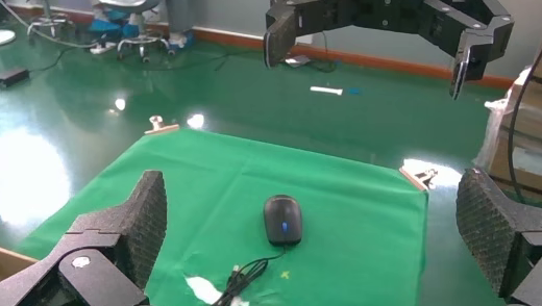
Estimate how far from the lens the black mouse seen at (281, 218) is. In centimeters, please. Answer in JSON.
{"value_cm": 68.7}

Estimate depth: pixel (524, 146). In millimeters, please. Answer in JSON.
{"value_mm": 1604}

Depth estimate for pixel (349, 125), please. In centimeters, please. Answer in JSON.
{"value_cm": 236.9}

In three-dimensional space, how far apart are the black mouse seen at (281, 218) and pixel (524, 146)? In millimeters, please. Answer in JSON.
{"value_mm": 1291}

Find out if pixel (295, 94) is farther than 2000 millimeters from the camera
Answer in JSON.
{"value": true}

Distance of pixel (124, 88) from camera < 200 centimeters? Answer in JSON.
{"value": false}

